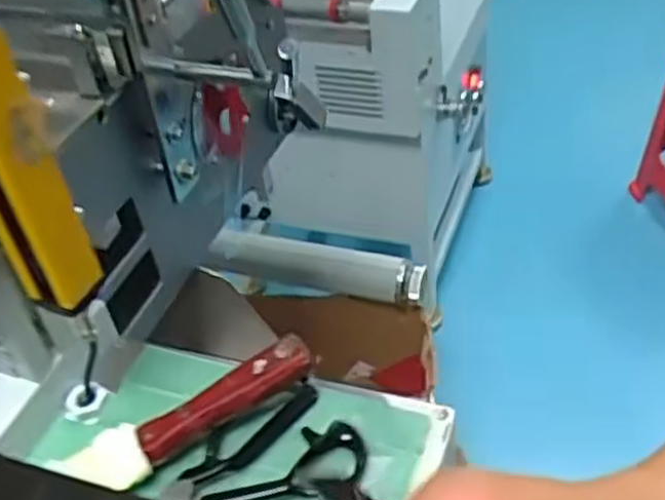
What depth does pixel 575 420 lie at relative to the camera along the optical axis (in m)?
2.049

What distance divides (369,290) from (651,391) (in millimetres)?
1117

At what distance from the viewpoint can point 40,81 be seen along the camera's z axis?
0.601 metres

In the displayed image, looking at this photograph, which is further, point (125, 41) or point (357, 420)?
point (125, 41)

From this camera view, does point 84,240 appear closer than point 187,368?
Yes

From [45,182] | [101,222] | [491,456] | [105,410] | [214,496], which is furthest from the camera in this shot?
[491,456]

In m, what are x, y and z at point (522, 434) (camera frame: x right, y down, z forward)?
(0.483, 0.468, 2.020)

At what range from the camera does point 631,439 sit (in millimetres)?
2049

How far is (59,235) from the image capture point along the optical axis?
17.02 inches

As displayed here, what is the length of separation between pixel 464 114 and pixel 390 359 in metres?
0.537

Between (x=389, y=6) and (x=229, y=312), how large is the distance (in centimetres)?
69.1

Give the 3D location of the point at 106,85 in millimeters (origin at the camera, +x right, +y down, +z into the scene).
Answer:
(-170, -124, 605)

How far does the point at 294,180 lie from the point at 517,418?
840 mm

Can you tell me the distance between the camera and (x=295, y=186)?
1801 millimetres

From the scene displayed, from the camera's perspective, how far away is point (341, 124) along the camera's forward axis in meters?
1.473

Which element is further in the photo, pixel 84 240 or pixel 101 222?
pixel 101 222

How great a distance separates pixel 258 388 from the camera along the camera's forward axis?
494 millimetres

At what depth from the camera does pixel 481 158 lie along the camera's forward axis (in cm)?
212.5

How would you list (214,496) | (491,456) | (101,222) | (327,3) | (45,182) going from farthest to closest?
(491,456), (327,3), (101,222), (214,496), (45,182)

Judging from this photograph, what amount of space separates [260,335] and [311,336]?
2.012ft

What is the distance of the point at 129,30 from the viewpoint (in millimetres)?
575

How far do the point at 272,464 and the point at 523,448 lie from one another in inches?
65.36

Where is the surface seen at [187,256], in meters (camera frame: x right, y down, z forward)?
(-0.134, 0.005, 0.746)
